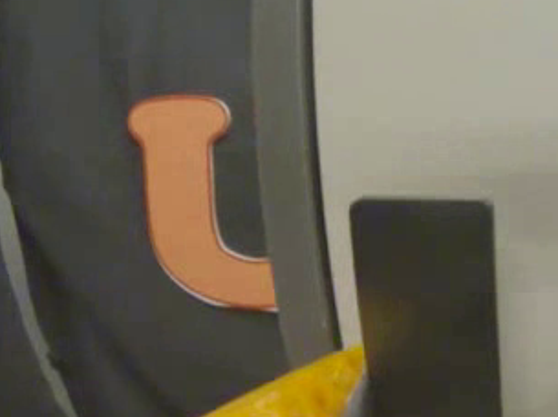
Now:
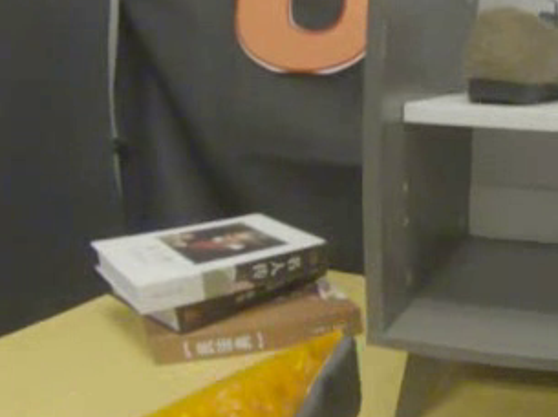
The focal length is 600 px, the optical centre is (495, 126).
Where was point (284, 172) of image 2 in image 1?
hidden
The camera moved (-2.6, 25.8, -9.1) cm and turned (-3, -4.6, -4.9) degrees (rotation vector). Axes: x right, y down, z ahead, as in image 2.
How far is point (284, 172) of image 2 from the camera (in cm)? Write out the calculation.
In image 1: hidden, so can't triangulate
Depth by eye ≈ 95.7 cm
